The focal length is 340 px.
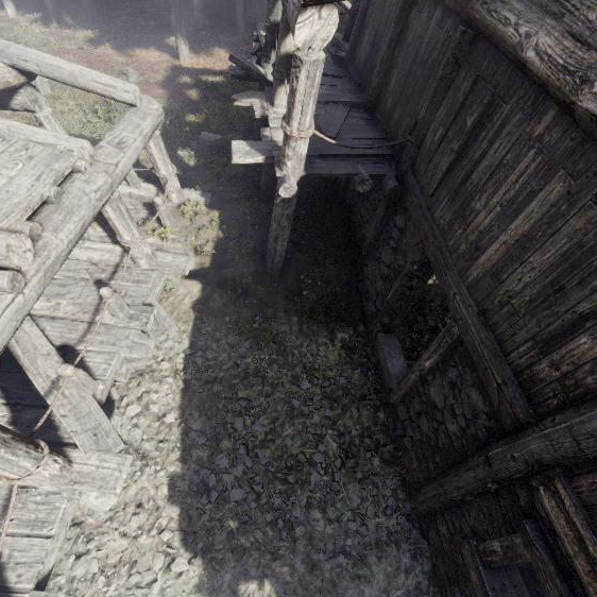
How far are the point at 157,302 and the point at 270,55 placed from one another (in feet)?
21.6

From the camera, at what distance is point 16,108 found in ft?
24.1

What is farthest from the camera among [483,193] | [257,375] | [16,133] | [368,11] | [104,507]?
[368,11]

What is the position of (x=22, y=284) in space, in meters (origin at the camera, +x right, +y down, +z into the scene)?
(-3.23, -0.17, 4.09)

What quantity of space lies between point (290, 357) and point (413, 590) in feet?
15.3

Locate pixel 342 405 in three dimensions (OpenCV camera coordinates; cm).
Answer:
(96, 230, 729)

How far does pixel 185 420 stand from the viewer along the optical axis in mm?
6782

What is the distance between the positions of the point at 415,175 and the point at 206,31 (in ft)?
65.8

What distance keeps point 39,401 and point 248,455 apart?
3.57 metres

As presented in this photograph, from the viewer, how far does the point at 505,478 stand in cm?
374

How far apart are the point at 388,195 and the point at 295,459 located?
5311mm

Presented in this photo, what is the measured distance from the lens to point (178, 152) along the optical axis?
1077cm

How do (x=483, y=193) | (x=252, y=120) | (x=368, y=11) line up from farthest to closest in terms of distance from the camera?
(x=252, y=120) → (x=368, y=11) → (x=483, y=193)

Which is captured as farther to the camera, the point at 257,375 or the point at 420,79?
the point at 257,375

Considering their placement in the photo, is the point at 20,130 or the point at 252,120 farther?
the point at 252,120

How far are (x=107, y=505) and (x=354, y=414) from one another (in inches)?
187

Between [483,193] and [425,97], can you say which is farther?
[425,97]

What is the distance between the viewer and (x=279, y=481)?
6.41 metres

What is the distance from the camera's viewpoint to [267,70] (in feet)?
27.1

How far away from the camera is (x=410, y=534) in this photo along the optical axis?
6160mm

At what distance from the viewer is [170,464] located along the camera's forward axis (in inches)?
250

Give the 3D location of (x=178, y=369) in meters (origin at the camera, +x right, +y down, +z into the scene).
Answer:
(-2.52, 1.50, 7.26)

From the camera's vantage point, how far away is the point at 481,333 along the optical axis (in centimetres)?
417
